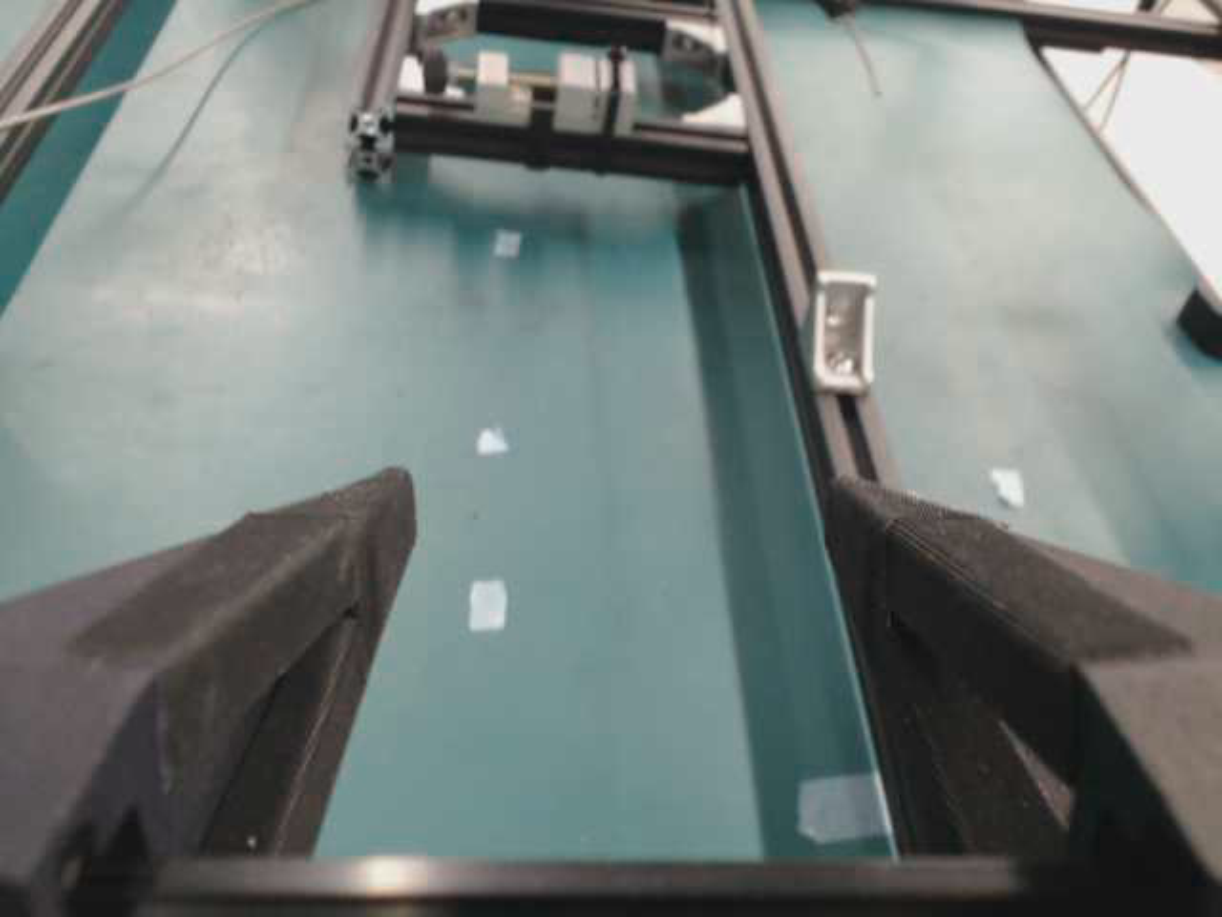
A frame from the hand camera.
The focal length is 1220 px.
(1) camera to the fitting at column 844, row 331 distance pls
I need it in mm. Just the number.
Solution: 399
(2) How wide does the fitting at column 844, row 331 measure? I need it in mm. Just the number.
Solution: 20
(3) longest dimension the fitting at column 844, row 331
I need it in mm. Just the number.
Solution: 39
